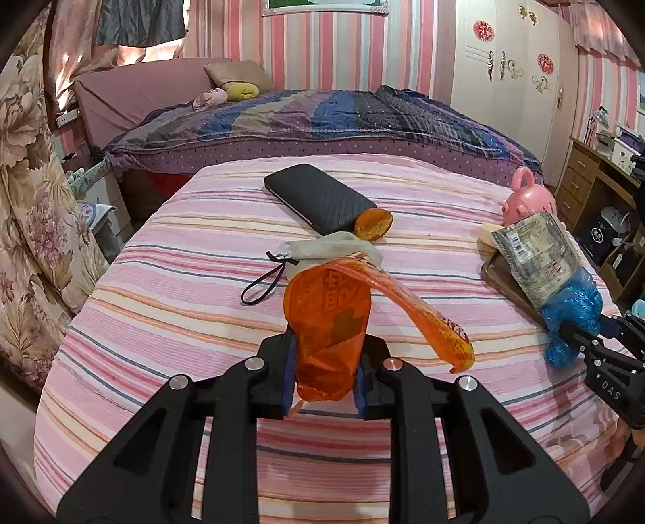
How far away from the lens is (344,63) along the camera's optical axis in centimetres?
204.0

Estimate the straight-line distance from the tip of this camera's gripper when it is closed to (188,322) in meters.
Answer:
0.120

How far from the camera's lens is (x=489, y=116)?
63.44 inches

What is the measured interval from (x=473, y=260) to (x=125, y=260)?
15.76 inches

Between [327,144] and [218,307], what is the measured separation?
725 mm

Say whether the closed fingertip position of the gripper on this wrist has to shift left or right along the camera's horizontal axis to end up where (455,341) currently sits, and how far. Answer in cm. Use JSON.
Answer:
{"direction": "right", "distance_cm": 5.0}

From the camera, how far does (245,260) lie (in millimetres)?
234

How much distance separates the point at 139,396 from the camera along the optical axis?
12.2 centimetres

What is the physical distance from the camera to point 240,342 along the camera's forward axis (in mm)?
169

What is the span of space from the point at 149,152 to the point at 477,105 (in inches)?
95.52

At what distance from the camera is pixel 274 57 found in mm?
2050

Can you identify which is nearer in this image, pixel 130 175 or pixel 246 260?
pixel 246 260

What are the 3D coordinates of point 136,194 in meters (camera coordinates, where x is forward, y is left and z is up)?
(1.015, 0.980, 0.328)

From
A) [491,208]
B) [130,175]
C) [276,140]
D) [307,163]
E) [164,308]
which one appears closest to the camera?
[164,308]

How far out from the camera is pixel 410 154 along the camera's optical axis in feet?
2.489

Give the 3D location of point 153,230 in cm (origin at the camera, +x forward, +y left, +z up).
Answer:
(26.9, 21.9, 3.4)

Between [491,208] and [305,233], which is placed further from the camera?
[491,208]

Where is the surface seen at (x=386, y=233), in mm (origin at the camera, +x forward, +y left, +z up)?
(273, -72, 26)

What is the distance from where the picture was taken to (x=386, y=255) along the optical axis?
0.245 metres

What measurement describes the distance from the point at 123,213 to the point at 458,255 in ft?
4.895

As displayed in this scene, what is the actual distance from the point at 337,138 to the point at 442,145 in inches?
14.36

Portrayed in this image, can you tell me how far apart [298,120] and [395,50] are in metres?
2.134

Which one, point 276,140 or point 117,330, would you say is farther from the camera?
point 276,140

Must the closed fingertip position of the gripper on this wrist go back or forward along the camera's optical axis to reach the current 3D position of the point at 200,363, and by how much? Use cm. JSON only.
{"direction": "forward", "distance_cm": 2.2}

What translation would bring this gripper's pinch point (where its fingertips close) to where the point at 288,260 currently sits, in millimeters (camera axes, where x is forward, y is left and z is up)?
(77, 28, 32)

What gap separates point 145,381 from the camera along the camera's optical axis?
5.20 inches

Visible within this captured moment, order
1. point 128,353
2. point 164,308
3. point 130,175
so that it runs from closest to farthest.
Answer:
point 128,353 < point 164,308 < point 130,175
